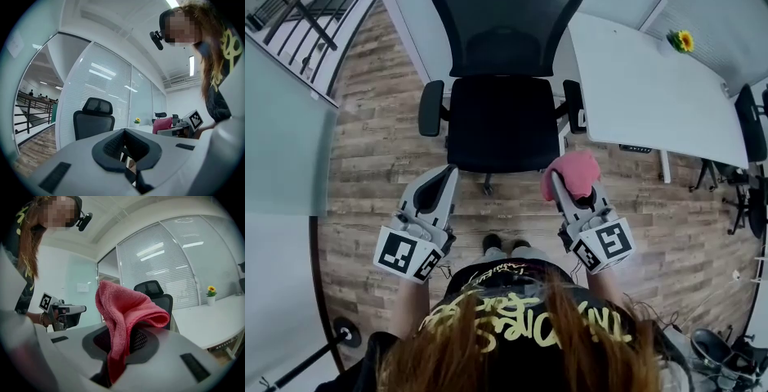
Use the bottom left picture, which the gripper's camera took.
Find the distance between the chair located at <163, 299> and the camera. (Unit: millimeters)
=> Depth: 588 mm.
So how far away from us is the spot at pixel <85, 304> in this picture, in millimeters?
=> About 1241 mm.
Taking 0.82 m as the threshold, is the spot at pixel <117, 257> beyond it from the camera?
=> yes
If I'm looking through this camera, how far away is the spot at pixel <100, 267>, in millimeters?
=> The camera is 1676 mm from the spot at pixel <100, 267>.
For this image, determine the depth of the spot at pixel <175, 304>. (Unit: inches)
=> About 22 in.
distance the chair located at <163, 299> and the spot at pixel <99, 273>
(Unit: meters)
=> 1.73 m
